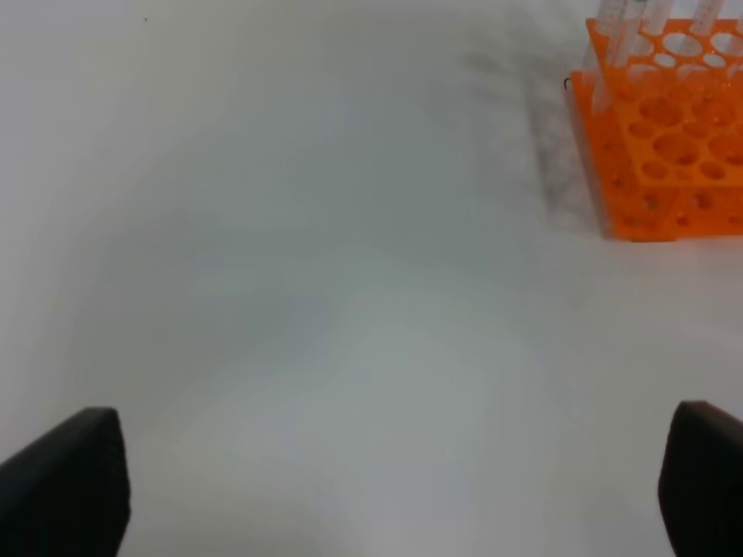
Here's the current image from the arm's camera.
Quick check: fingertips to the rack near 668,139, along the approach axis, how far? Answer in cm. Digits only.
30.2
